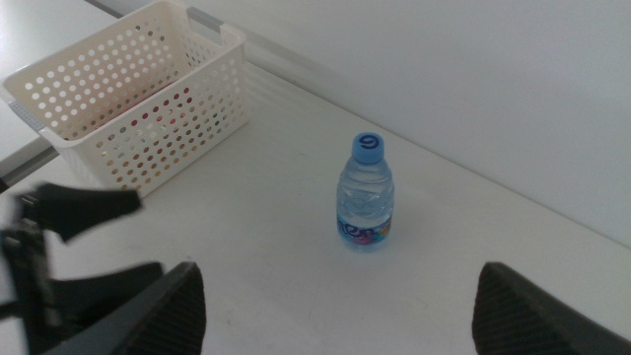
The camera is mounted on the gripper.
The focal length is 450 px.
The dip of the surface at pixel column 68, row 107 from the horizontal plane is 90 deg.
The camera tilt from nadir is 40 deg.
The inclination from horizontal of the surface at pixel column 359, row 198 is 81 deg.
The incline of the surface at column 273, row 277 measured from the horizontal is 0 deg.
